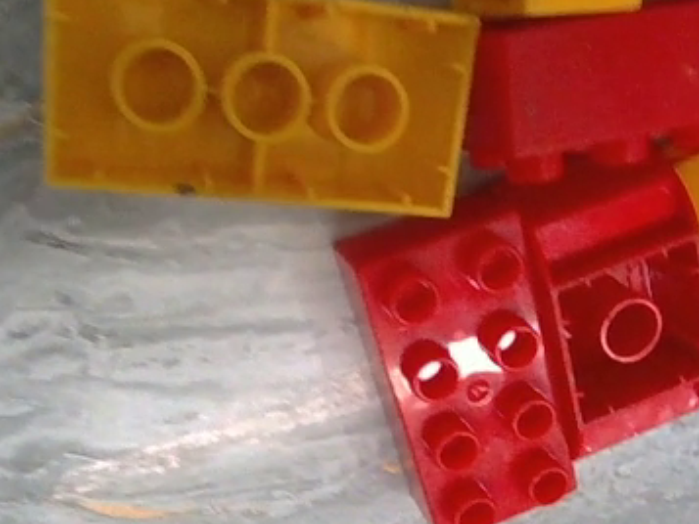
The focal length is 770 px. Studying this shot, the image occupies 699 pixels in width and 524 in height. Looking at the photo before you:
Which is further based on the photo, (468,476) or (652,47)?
(468,476)

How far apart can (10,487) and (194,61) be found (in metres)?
0.09

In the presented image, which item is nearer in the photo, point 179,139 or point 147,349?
point 179,139

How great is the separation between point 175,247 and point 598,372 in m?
0.09

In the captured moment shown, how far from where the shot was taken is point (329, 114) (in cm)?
12.2

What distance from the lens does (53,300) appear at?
0.14 m

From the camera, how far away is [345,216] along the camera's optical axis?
0.15 meters

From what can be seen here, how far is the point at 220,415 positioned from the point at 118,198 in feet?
0.16

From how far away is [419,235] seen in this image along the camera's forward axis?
139 millimetres

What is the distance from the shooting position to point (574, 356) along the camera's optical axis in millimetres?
150

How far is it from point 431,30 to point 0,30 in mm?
70

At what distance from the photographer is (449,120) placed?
126mm

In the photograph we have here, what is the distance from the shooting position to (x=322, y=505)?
6.52 inches

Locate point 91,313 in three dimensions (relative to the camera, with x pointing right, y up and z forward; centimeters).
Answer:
(-4.8, -1.0, 14.3)

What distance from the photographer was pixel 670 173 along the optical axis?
0.469 feet

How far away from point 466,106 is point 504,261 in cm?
2.8

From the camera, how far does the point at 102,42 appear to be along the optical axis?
11.3 cm

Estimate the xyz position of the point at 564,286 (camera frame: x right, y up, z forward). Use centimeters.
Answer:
(3.9, -0.5, 13.9)

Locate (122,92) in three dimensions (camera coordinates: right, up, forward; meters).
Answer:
(-0.033, 0.025, 0.115)

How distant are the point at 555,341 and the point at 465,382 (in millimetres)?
18

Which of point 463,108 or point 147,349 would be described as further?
point 147,349
